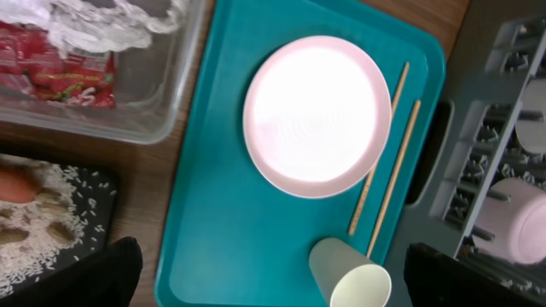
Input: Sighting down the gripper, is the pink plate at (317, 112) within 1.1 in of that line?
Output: No
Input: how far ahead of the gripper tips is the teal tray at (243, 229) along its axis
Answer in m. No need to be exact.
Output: 0.19 m along the approach axis.
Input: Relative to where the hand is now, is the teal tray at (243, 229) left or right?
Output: Left, no doubt.
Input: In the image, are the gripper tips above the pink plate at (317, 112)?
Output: No.
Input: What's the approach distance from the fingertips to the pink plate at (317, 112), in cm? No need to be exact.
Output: Still 25 cm.
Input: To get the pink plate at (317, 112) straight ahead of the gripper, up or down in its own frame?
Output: Shift down.
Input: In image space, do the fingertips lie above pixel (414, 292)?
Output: Yes.
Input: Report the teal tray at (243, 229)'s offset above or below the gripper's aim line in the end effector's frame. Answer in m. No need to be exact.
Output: Move 0.16 m down.
